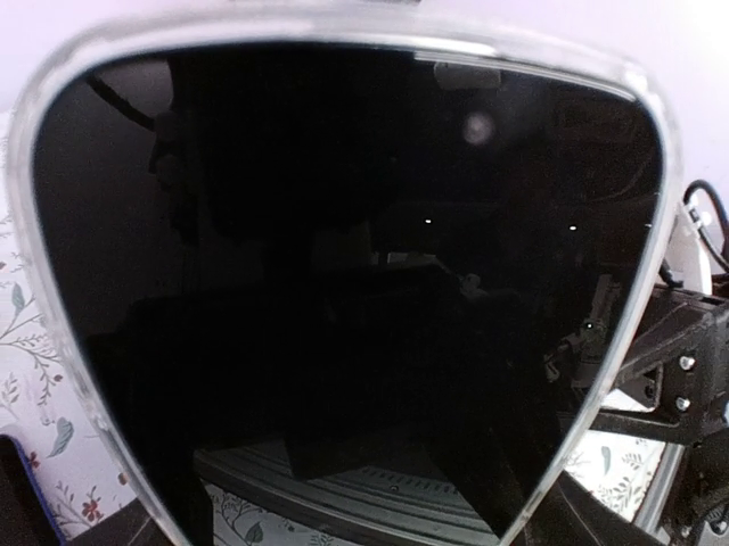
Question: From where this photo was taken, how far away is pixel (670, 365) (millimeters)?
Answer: Around 136 mm.

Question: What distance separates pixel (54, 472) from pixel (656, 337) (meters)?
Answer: I get 0.327 m.

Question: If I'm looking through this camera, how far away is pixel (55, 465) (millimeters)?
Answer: Somewhere near 159 mm.

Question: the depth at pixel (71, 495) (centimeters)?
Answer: Close to 15.4 cm.

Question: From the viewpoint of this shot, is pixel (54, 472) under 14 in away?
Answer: Yes.

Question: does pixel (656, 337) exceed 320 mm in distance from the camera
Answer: No.

